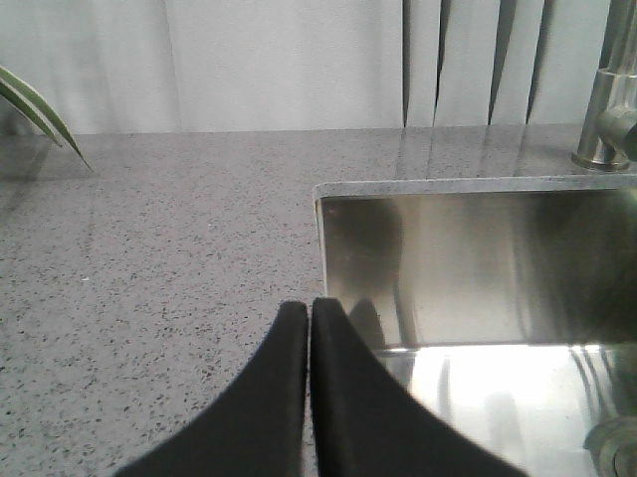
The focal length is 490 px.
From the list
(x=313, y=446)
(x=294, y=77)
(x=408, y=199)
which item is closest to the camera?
(x=313, y=446)

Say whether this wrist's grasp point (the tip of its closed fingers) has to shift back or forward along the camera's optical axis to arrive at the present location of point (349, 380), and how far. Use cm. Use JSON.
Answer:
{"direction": "back", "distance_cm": 4.0}

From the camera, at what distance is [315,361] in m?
0.095

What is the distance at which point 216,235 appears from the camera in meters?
0.372

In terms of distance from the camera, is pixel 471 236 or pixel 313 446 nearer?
pixel 313 446

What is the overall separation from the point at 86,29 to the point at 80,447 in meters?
0.486

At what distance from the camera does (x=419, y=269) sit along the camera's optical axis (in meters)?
0.500

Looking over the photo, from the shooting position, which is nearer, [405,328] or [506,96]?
[405,328]

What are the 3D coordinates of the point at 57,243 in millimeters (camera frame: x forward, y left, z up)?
(365, 179, -20)

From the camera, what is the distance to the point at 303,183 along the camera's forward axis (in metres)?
0.462

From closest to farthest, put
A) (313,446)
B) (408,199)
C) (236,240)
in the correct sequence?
(313,446), (236,240), (408,199)

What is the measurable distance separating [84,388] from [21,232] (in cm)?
19.8

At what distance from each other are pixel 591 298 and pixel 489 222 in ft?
0.526

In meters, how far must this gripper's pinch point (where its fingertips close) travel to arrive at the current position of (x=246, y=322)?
0.164

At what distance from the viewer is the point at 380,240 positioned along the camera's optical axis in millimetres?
476

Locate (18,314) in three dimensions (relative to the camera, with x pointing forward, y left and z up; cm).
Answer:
(29.2, 16.5, -5.7)

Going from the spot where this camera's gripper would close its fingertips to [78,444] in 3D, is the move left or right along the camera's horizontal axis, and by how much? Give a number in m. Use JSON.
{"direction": "left", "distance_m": 0.095}

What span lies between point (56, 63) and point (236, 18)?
0.216 metres

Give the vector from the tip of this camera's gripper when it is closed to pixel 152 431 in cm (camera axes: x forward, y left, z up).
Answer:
(9.5, 6.4, -6.3)

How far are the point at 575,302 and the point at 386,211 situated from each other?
0.242 meters

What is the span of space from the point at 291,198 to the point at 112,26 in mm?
305

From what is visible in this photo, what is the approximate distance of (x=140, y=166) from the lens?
0.508 meters

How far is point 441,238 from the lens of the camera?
477mm

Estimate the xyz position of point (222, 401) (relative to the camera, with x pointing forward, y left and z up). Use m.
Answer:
(0.075, 0.012, -0.028)

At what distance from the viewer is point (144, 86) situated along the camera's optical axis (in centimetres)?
58.3

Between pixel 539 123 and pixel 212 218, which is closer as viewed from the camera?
pixel 212 218

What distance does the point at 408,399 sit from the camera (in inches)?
2.95
